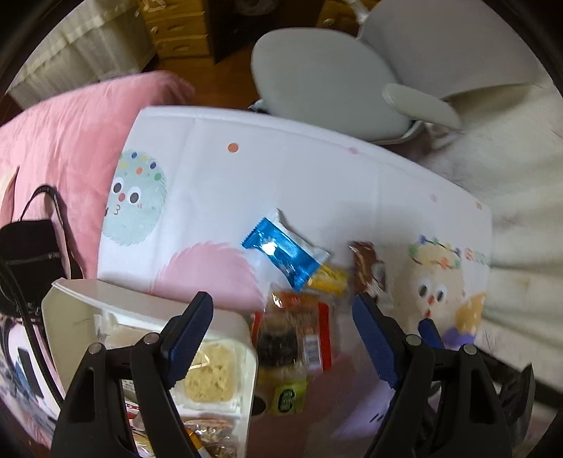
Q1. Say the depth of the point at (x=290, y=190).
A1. About 23.5 centimeters.

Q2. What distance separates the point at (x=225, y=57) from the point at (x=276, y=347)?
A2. About 135.6 centimeters.

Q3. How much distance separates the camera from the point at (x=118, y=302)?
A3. About 14.6 centimeters.

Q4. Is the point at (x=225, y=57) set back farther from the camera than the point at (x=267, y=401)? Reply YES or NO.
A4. YES.

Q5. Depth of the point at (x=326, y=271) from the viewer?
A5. About 22.0 centimeters.

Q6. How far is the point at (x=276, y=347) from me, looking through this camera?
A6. About 18.2 centimeters.

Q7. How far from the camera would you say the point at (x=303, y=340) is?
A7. About 19.3 centimeters.

